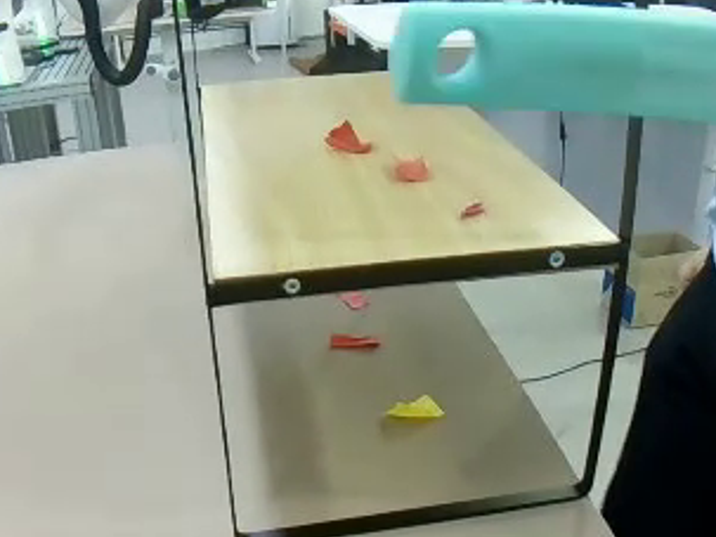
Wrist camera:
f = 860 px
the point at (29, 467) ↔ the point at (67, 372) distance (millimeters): 120
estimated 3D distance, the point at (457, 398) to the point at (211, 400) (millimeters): 164
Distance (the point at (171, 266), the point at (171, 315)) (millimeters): 104
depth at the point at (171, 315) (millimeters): 689
